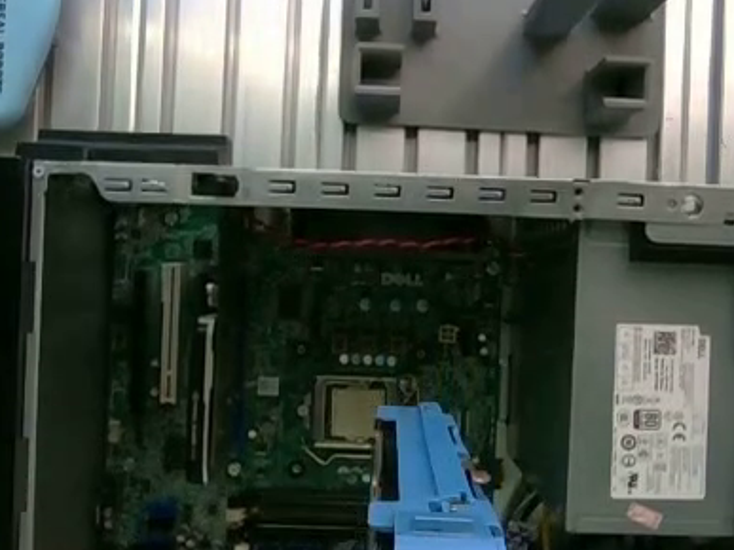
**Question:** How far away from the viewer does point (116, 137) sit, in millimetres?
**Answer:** 353

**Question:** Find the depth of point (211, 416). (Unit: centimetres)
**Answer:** 40.1

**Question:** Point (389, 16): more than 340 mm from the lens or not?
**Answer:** yep

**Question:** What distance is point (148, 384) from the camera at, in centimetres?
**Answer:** 46.5

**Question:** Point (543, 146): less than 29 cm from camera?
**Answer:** nope

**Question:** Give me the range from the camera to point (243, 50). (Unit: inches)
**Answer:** 19.1

